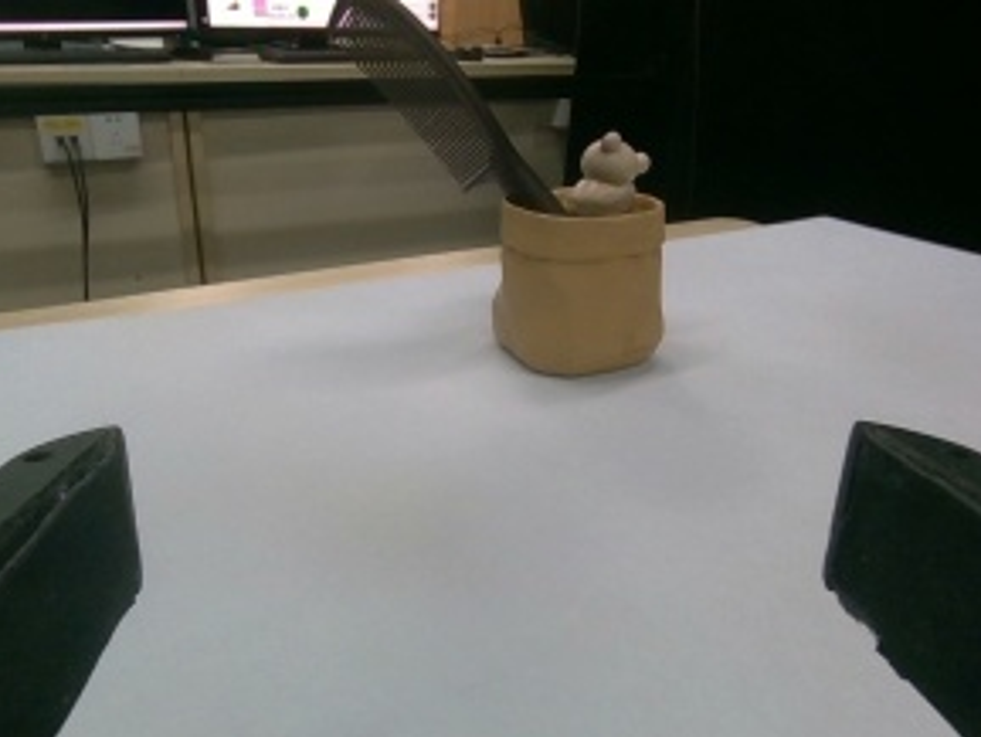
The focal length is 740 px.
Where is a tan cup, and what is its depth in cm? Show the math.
Location: (578, 293)
Edge pixels: (500, 285), (660, 285)
Apparent size = 660 - 500 = 160 px
Physical size: about 7.5 cm
Distance from the camera = focal length * physical size / apparent size = 740 * 7.5 / 160 = 34.7 cm
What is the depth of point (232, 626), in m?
0.21
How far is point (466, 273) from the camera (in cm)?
49.3
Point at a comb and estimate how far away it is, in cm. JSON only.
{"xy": [446, 117], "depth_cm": 34.0}
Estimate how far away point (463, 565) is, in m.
0.23
